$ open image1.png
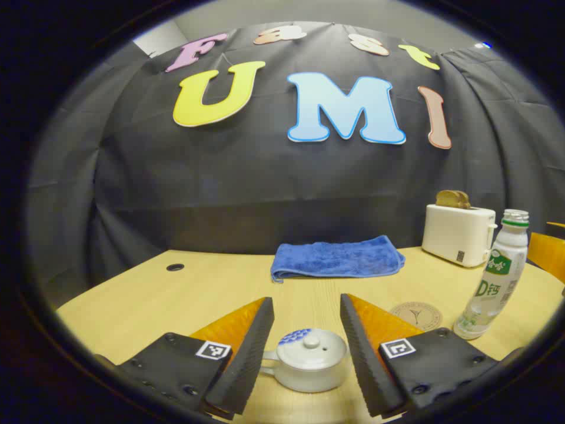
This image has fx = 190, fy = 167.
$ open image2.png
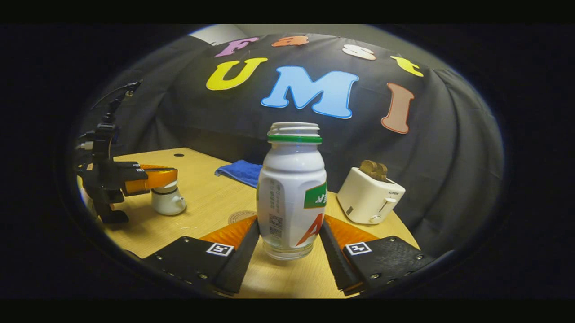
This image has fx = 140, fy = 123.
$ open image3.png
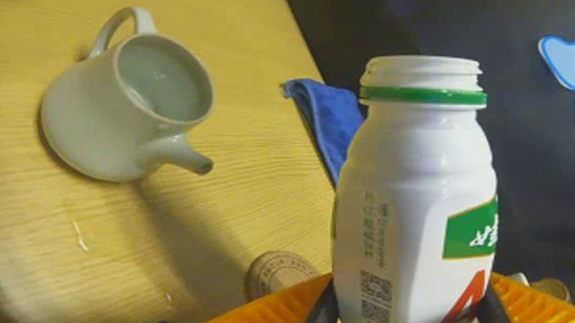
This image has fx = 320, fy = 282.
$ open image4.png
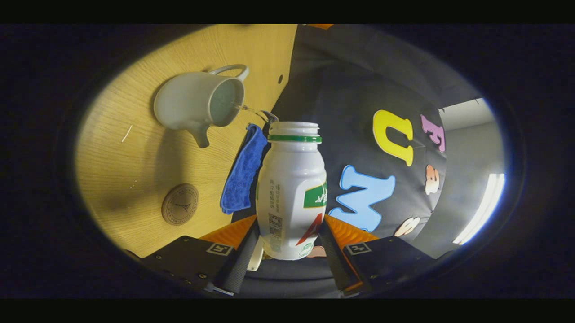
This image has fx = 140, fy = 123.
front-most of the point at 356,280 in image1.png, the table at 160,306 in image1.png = table at 160,306 in image1.png
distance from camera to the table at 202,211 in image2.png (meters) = 0.236
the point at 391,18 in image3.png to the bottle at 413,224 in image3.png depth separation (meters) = 0.352
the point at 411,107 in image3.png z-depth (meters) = 0.084
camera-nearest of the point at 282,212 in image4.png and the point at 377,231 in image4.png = point at 282,212 in image4.png
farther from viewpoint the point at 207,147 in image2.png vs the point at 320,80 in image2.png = point at 207,147 in image2.png
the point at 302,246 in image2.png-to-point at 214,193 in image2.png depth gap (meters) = 0.206
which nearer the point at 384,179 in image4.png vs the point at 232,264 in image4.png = point at 232,264 in image4.png
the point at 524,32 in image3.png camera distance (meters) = 0.326
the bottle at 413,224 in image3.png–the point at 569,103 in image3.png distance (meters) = 0.439
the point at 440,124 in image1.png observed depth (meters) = 0.478
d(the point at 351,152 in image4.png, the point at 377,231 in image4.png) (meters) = 0.477
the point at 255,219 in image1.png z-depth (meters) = 0.592
